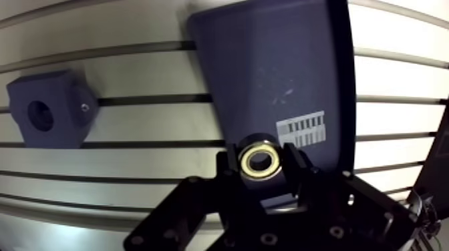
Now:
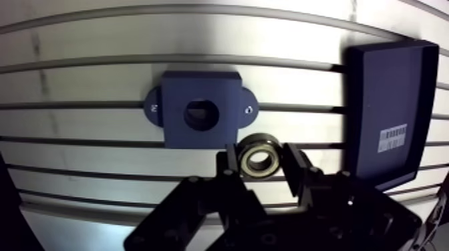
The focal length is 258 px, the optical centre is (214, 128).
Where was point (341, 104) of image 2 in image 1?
[203, 90]
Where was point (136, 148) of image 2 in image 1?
[21, 148]
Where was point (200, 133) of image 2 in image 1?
[45, 134]
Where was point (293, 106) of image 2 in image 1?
[143, 98]
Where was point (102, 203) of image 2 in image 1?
[17, 199]
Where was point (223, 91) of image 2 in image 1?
[50, 91]
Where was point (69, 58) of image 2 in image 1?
out of view
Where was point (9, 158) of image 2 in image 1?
out of view
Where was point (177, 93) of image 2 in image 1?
[19, 97]
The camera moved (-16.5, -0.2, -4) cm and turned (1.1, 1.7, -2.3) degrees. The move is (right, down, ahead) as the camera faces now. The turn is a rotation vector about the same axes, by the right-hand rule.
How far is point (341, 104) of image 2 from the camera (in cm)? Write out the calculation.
Match in image 1: (203, 90)
Lens distortion: too large to triangulate
Depth by eye ≈ 27.3 cm
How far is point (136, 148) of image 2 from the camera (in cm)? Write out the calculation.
Match in image 1: (21, 148)
Lens distortion: too large to triangulate
Depth by eye ≈ 29.1 cm
